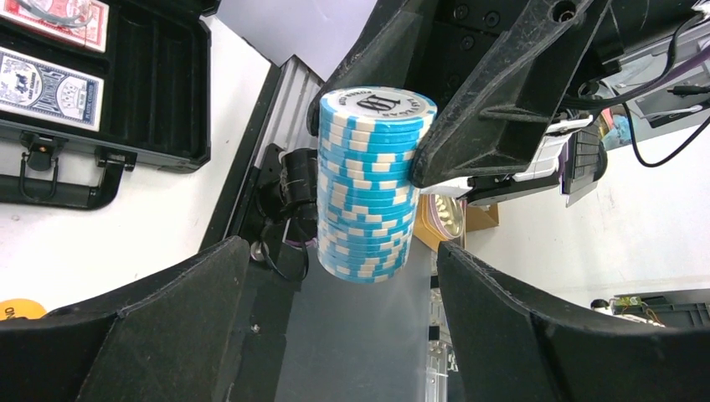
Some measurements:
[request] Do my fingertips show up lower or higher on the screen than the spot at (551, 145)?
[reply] lower
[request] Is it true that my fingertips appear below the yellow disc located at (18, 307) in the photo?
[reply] no
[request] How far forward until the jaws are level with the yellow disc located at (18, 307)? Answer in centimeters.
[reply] 5.0
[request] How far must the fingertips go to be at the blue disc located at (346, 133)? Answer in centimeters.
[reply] 5.3
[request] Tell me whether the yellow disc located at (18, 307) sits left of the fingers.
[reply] yes
